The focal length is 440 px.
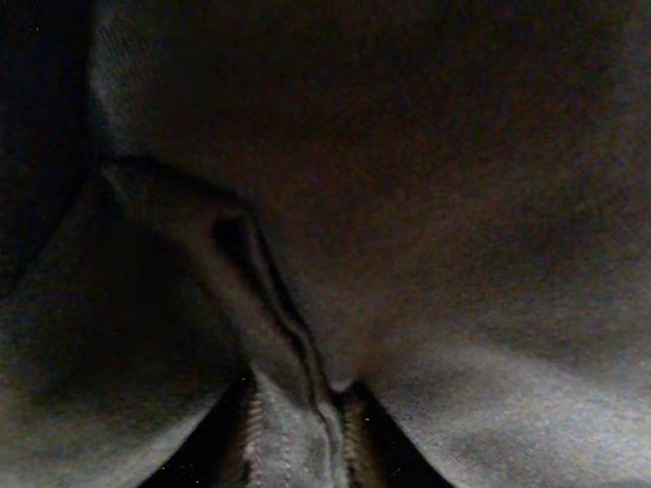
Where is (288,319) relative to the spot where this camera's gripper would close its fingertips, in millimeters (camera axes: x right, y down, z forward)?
(-1, -20, -12)

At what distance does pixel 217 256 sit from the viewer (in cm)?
7.8

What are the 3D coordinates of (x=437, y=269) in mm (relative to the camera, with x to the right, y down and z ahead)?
(19, 4, 77)

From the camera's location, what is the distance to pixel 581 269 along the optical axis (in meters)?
0.07

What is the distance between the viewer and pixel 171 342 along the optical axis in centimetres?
8.8

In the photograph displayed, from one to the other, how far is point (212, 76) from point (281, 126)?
0.042ft

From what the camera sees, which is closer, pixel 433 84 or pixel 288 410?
pixel 433 84

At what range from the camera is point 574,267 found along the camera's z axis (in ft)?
0.24

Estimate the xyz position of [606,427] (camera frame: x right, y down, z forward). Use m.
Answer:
(0.055, 0.036, 0.088)

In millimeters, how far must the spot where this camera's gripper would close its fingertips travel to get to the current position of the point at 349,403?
12

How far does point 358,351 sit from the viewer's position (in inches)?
3.41

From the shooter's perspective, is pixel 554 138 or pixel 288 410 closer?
pixel 554 138

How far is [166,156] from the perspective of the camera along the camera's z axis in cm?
7.3

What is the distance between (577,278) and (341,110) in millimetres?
47

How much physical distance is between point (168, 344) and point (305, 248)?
0.04 meters

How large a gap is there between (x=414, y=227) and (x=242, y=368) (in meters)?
0.05

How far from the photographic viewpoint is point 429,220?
0.07 m

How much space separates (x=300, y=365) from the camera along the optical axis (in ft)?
0.28

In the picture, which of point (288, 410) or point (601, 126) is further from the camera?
point (288, 410)

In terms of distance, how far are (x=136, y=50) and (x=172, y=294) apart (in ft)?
0.14

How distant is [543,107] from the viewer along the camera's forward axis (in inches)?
2.50

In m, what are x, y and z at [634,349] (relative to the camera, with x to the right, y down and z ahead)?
(0.053, 0.018, 0.077)

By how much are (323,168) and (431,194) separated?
18 millimetres

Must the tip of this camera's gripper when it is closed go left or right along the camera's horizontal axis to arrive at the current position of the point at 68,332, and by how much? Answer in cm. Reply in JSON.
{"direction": "left", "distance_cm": 4.3}
